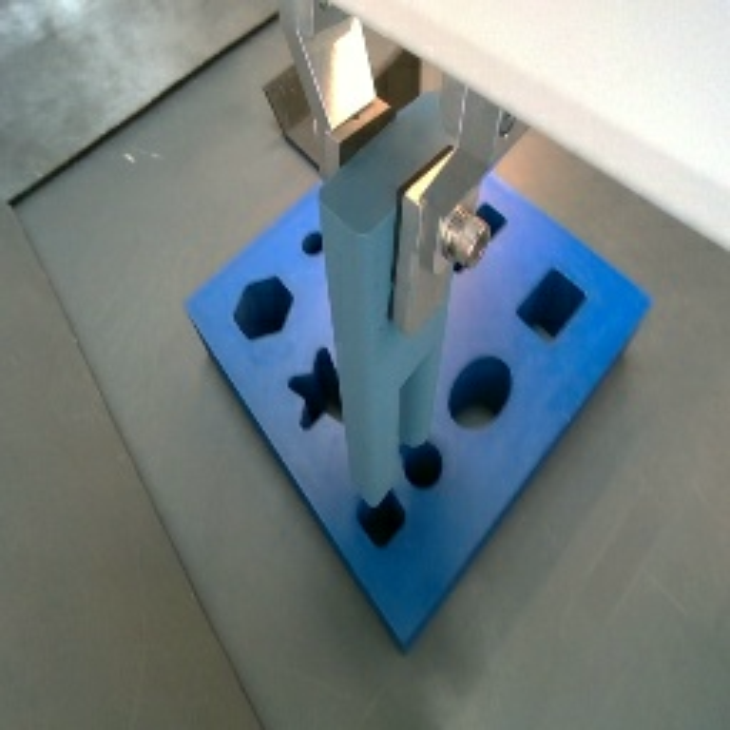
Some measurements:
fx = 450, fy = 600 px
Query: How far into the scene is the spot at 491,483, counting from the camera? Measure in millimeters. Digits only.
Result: 253
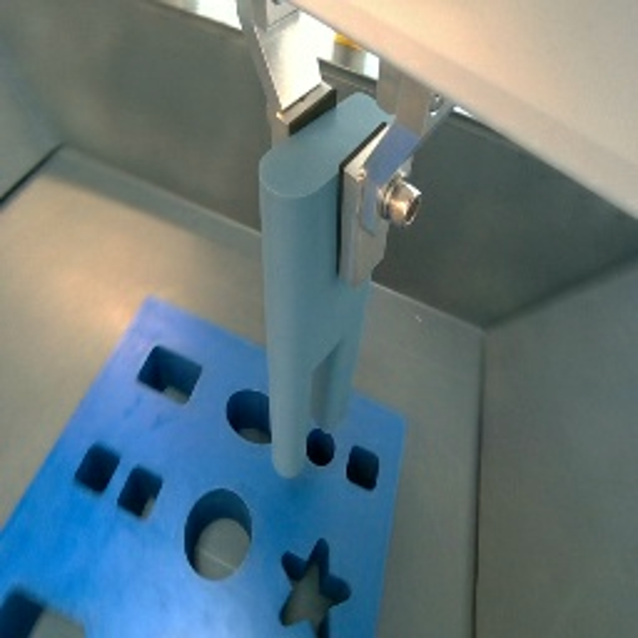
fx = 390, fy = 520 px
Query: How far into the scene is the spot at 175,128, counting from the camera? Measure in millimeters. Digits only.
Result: 422
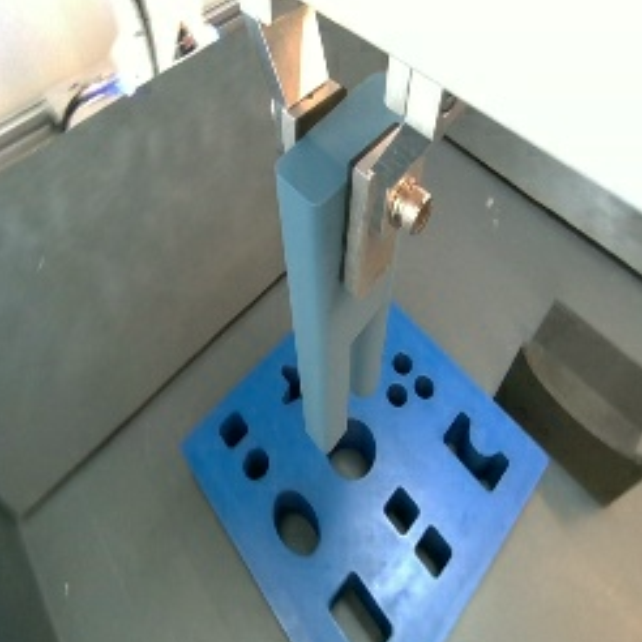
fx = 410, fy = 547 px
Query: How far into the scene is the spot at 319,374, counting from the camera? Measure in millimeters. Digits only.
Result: 181
